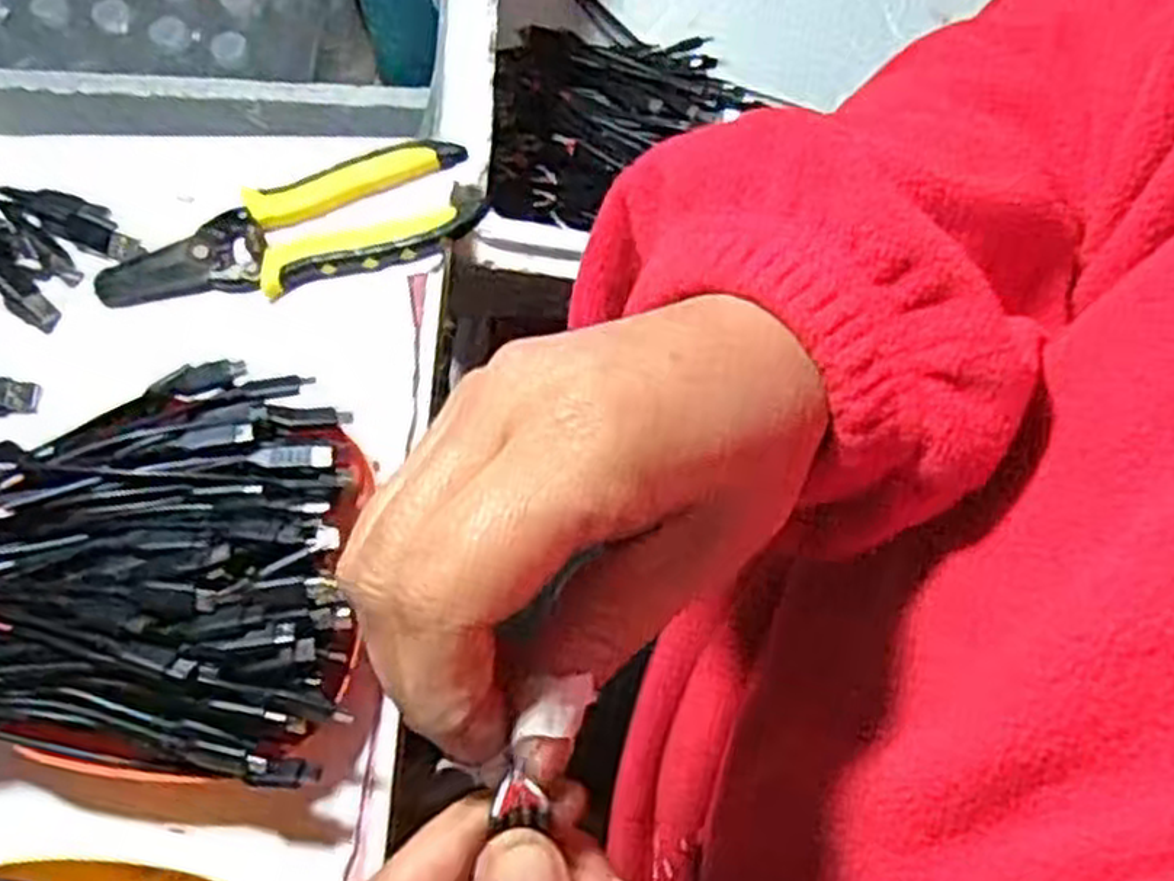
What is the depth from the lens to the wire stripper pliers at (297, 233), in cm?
46.6
